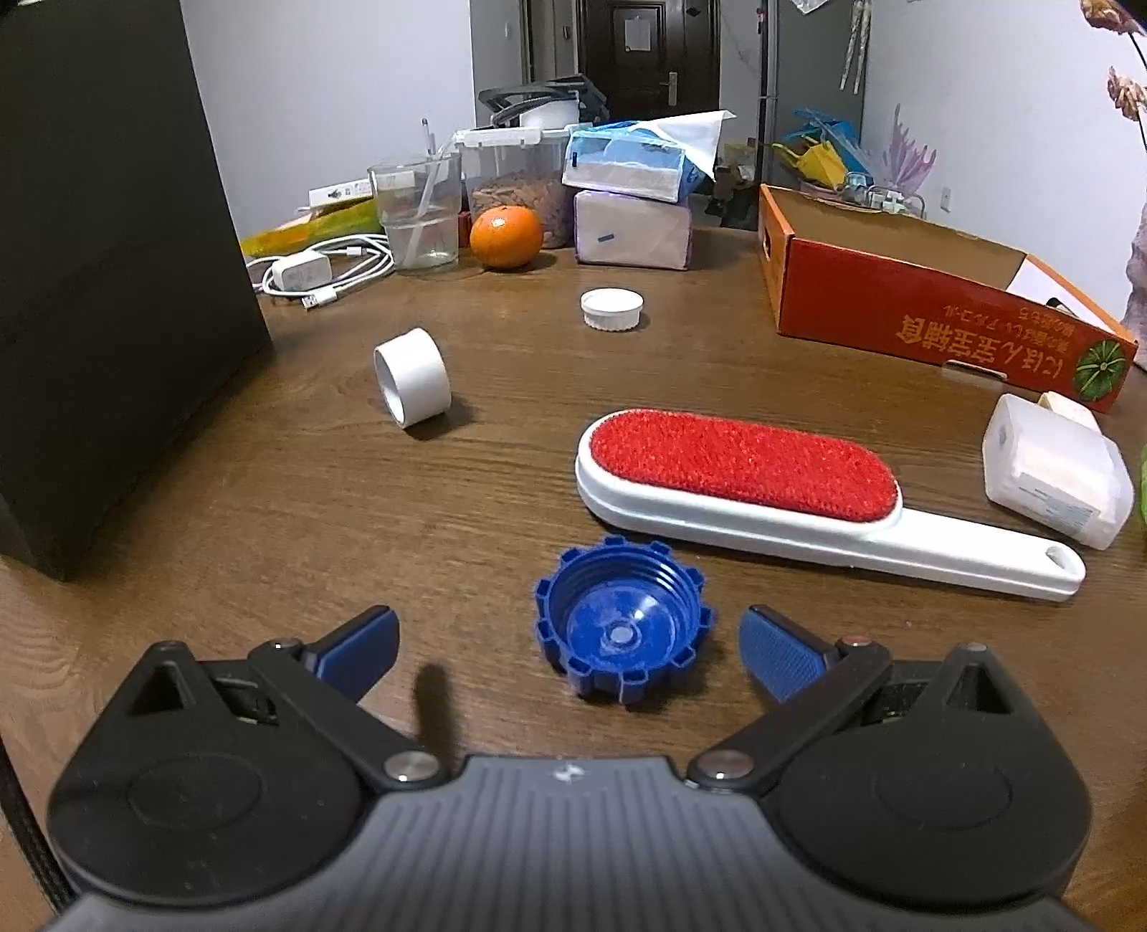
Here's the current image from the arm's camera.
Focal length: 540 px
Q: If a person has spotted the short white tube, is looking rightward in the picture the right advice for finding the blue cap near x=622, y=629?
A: yes
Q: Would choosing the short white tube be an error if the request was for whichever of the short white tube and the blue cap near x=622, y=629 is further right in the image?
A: yes
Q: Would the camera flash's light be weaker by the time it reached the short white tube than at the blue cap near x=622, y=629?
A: yes
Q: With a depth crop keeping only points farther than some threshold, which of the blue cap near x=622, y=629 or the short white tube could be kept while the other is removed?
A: the short white tube
